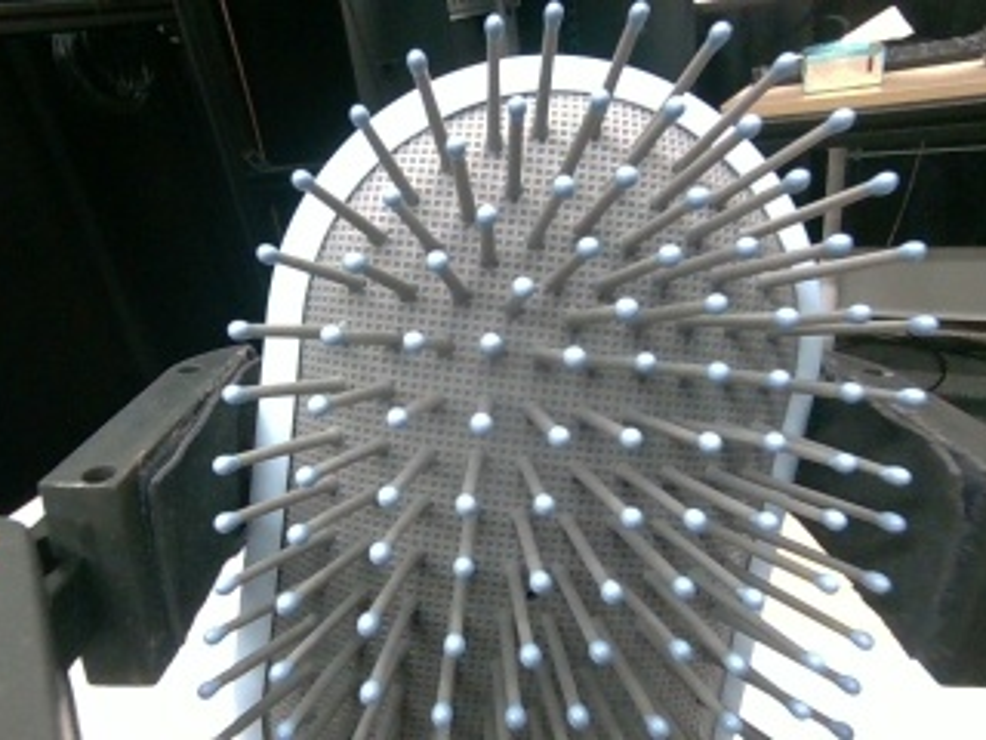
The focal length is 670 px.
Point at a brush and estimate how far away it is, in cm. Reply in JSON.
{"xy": [546, 328], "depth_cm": 9.0}
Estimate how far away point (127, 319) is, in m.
1.202
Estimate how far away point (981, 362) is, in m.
1.690
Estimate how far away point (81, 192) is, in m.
1.108
